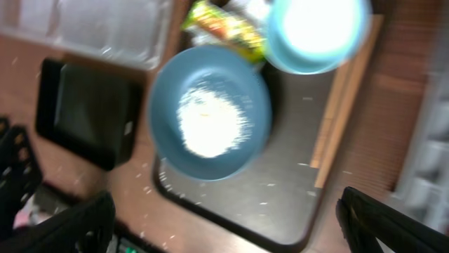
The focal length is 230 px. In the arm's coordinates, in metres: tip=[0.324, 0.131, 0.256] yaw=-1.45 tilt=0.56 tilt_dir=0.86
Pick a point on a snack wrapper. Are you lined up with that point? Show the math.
Snack wrapper: pixel (234, 34)
Where the gripper would land: (292, 146)
Gap right in the image ≈ -0.079 m
Gap up in the image ≈ 0.164 m
Image right, in the arm's axes = (cos(yaw), sin(yaw)) = (cos(-1.45), sin(-1.45)) = (0.121, -0.993)
Image up, in the arm's axes = (-sin(yaw), cos(yaw)) = (0.993, 0.121)
Move = gap right · image right + gap up · image up = -0.079 · (0.121, -0.993) + 0.164 · (0.993, 0.121) = (0.153, 0.098) m
Goal = tip + move = (0.324, 0.131) + (0.153, 0.098) = (0.477, 0.229) m
Length of the move = √(0.153² + 0.098²) = 0.182 m
Lined up (within 0.02 m)? 0.182 ≥ 0.02, so no
